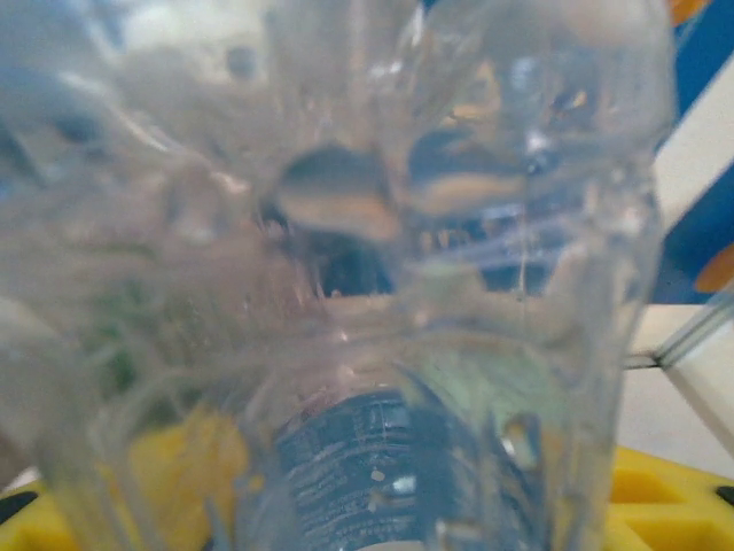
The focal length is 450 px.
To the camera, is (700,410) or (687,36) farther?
(700,410)

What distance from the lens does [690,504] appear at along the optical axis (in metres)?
0.059

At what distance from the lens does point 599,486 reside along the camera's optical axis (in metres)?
0.072

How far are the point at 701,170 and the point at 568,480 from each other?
622mm

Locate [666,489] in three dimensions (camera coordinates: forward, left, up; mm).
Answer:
(63, -42, -30)

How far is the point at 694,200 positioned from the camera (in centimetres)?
57.6

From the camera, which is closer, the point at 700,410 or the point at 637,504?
the point at 637,504

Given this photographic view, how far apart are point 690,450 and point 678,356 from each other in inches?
8.27

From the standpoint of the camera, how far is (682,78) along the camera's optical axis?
1.424 feet

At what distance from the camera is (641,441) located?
0.689m

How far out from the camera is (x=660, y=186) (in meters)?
0.538

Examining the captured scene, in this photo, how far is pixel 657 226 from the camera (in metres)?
0.586

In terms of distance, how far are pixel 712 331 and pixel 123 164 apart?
37.94 inches

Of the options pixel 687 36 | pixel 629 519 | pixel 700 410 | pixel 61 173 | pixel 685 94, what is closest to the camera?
pixel 629 519

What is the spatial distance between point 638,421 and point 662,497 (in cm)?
79.1

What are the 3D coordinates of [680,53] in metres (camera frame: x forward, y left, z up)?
(0.414, -0.290, 0.205)

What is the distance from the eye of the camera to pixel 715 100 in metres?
0.465
